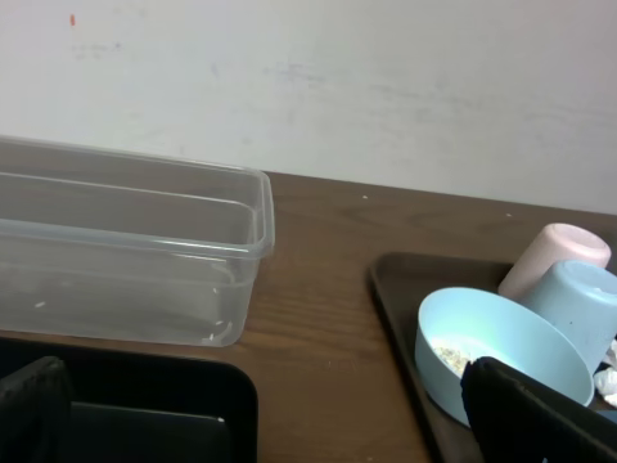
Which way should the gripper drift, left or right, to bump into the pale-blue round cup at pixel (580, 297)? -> right
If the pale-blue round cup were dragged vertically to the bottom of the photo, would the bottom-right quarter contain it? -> yes
